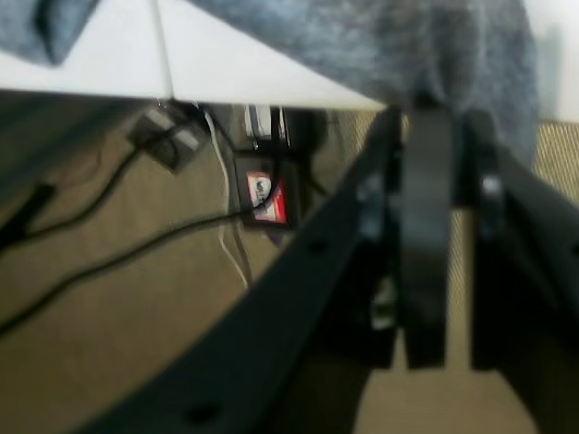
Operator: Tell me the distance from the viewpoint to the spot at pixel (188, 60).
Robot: 13.7 centimetres.
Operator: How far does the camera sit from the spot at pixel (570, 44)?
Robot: 10.7 centimetres.
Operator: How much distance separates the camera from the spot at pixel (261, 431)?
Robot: 5.9 centimetres.
